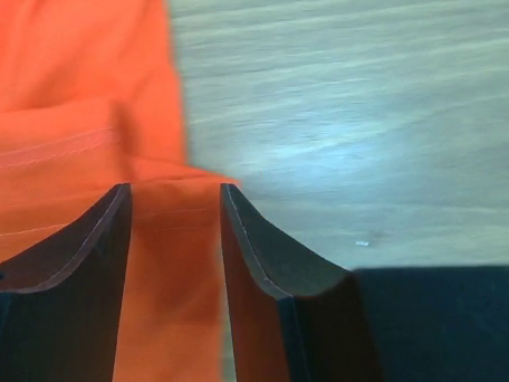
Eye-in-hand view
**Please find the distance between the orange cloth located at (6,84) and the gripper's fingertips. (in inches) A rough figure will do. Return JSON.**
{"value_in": 4}

